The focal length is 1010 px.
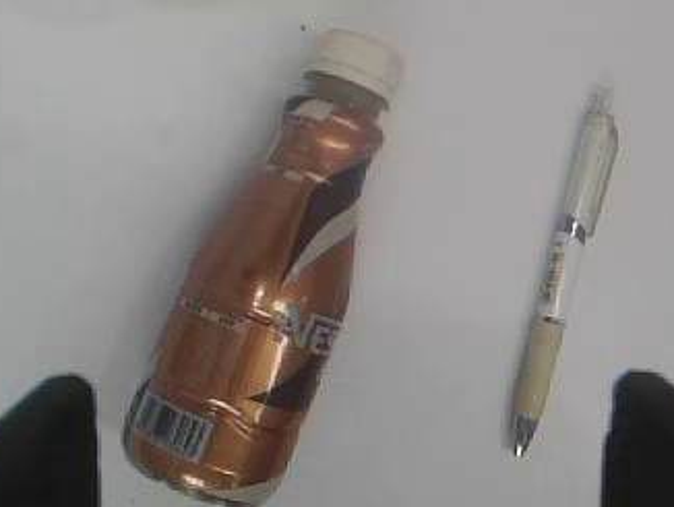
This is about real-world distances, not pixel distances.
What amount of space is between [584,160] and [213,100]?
14.7cm

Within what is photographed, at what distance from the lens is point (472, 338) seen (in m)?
0.404

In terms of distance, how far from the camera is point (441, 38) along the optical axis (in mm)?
395

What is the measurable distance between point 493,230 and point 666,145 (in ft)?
0.264

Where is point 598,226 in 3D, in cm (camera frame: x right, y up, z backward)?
(10.5, 1.1, -41.0)

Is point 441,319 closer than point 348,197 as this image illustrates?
No

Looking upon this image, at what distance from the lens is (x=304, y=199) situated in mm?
341

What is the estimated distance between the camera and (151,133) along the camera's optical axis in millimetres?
379

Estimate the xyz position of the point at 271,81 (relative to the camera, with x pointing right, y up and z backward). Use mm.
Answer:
(-25, 66, -385)

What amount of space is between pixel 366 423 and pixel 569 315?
0.092 meters

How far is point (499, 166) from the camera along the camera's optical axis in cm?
40.2

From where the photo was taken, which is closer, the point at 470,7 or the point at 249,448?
the point at 249,448

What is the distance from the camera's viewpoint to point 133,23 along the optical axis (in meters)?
0.375

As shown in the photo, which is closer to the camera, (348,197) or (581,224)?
(348,197)

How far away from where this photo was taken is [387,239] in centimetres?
39.6

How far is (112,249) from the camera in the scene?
379 mm

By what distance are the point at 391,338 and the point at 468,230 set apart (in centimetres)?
5.2

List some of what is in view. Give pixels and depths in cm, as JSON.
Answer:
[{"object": "coffee", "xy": [267, 317], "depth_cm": 33.4}]
